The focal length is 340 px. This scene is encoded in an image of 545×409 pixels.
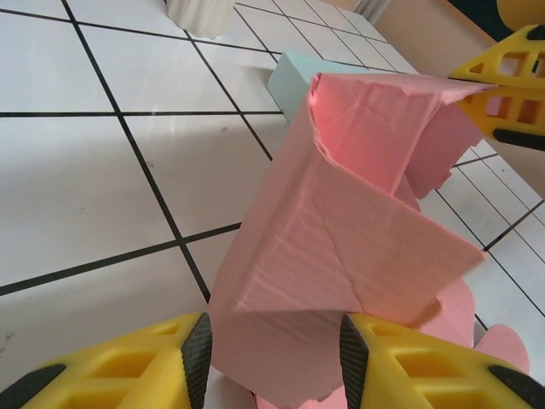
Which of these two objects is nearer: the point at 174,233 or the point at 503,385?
the point at 503,385

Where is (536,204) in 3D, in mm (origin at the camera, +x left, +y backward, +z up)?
(-403, -506, 2)

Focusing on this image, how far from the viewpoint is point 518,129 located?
15.6 centimetres

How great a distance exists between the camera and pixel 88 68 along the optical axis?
23.1 cm

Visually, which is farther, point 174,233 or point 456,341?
point 456,341

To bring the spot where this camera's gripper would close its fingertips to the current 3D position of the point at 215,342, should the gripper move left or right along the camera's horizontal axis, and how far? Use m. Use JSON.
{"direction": "left", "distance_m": 0.020}

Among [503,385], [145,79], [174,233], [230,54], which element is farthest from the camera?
[230,54]

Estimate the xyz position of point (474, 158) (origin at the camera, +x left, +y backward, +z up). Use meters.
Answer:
(-0.304, -0.499, 0.072)

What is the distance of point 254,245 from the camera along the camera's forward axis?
9.1 centimetres

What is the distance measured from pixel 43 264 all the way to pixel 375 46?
0.63m

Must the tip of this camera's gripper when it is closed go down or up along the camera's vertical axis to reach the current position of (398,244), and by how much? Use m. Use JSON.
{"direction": "up", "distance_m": 0.026}

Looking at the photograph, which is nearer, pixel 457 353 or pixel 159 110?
pixel 457 353

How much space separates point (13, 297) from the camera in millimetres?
133

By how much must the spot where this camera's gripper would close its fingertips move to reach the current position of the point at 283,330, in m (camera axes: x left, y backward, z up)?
(-0.002, -0.006, -0.003)

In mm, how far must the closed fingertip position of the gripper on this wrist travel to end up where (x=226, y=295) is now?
18

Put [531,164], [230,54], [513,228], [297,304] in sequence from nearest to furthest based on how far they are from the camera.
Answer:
[297,304], [230,54], [513,228], [531,164]

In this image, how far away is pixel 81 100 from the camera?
0.21 metres

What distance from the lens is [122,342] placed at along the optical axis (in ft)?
0.24

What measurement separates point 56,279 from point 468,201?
0.41m

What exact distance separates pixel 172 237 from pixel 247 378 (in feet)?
0.29

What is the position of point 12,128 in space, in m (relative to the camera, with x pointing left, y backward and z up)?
(0.137, -0.177, 0.041)

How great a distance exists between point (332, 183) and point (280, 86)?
0.26 m

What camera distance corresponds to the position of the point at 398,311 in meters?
0.09

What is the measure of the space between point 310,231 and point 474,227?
0.35 meters

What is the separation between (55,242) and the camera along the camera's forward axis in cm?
15.3

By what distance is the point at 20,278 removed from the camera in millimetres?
138

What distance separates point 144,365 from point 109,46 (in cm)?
26.0
